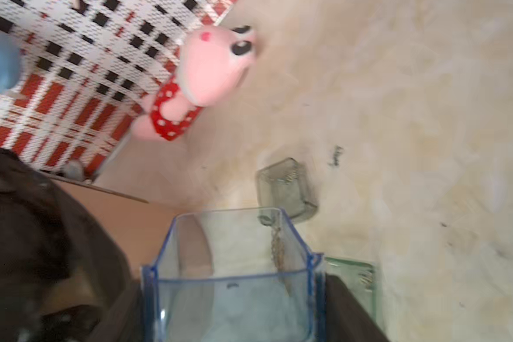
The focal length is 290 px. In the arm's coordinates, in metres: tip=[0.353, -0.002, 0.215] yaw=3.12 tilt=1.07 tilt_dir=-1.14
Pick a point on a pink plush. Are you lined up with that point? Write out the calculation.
Pink plush: pixel (215, 51)
Where the gripper would land if lowered straight down: (390, 295)
Gap right in the image ≈ -0.129 m
Gap up in the image ≈ 0.250 m
Image right, in the arm's axes = (cos(yaw), sin(yaw)) = (cos(3.12), sin(3.12)) = (-1.000, 0.022)
Image up, in the arm's axes = (-sin(yaw), cos(yaw)) = (-0.022, -1.000)
Move = gap right * image right + gap up * image up = -0.129 * (-1.000, 0.022) + 0.250 * (-0.022, -1.000) = (0.123, -0.253) m
Goal = tip + move = (0.353, -0.002) + (0.123, -0.253) = (0.476, -0.255) m
Length of the move = sqrt(0.123^2 + (-0.253)^2) = 0.281 m
Lined up (within 0.02 m)? 0.281 >= 0.02, so no
